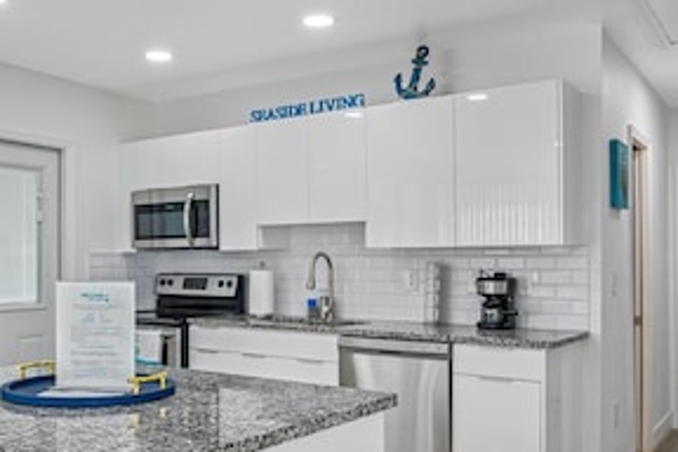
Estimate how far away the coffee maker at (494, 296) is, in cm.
397.9
